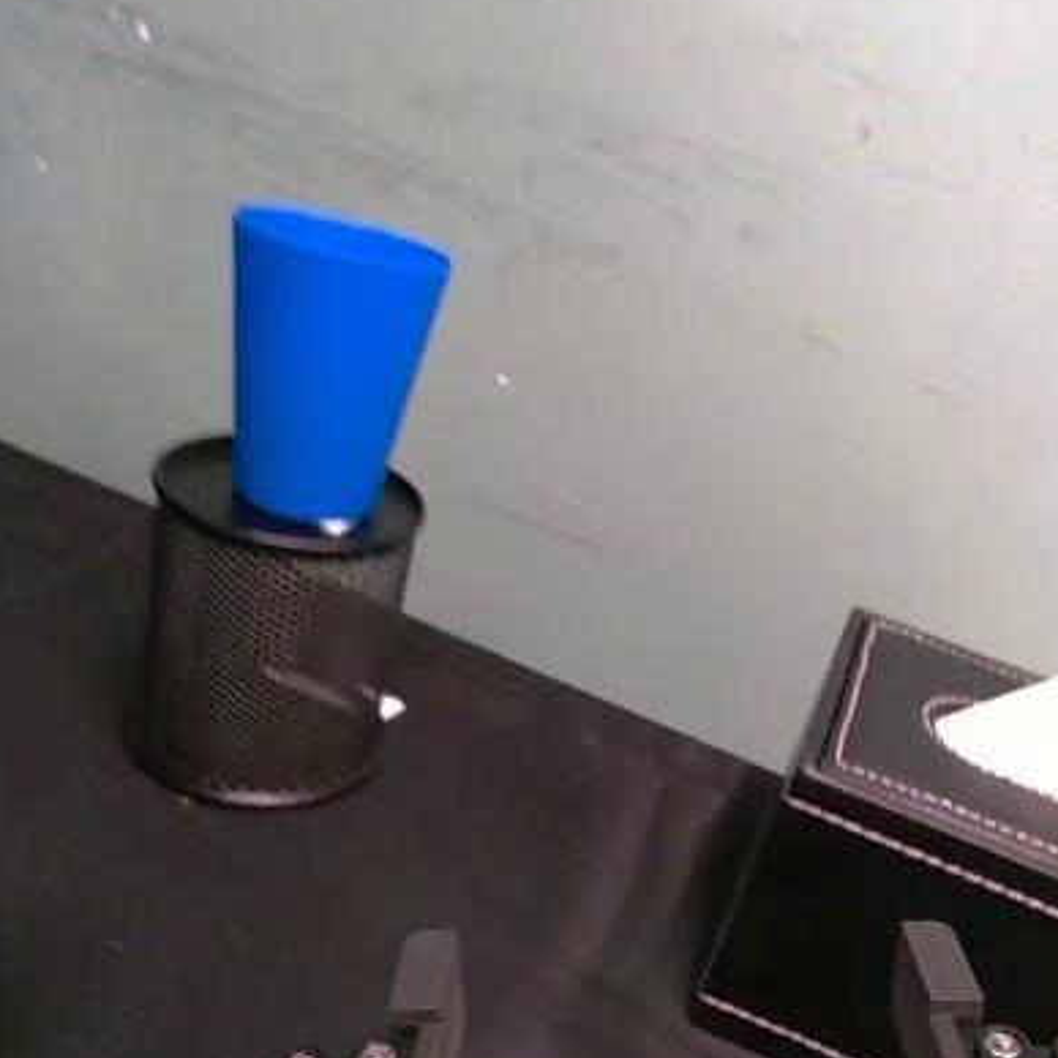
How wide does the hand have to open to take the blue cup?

4.8 cm

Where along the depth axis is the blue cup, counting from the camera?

28.4 cm

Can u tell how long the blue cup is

9.3 cm

